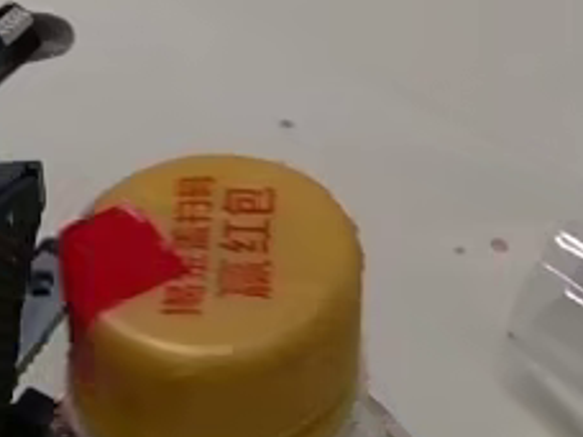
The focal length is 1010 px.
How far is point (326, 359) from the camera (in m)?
0.091
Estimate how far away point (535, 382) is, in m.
0.287
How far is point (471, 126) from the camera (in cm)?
38.0
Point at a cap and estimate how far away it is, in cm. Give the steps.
Location: (216, 379)
Edges: (91, 322), (359, 329)
Span in pixels = √((359 - 91)² + (329 - 322)²) = 268 px
True span ≈ 2.4 cm
Distance from the camera = focal length × true span / span in pixels = 1010 × 2.4 / 268 = 9.0 cm
